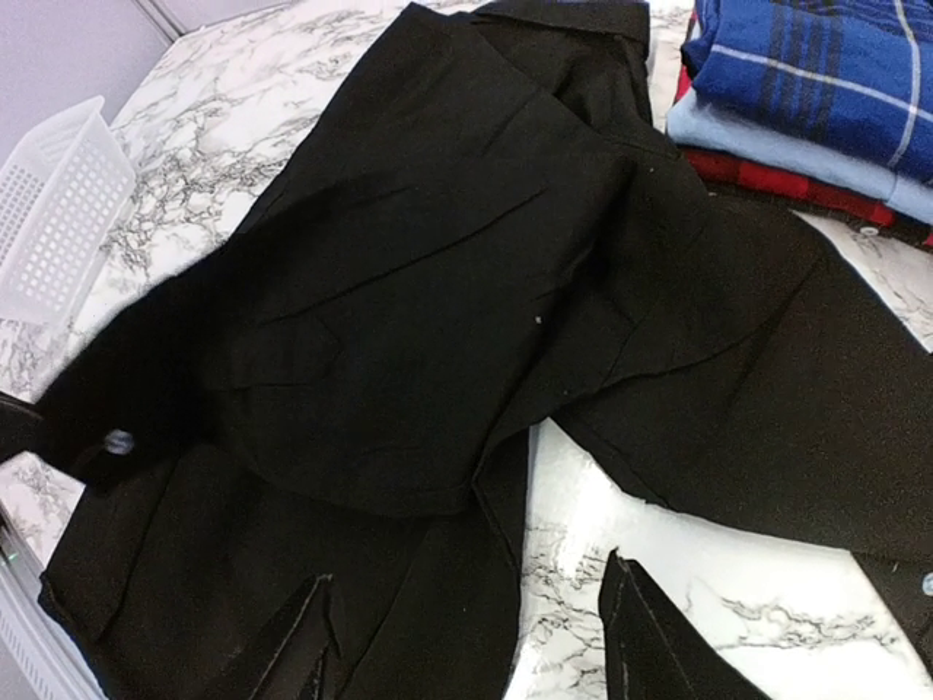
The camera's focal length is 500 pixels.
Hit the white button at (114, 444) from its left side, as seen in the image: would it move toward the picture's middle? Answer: Yes.
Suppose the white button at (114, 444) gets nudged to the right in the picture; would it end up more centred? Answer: Yes.
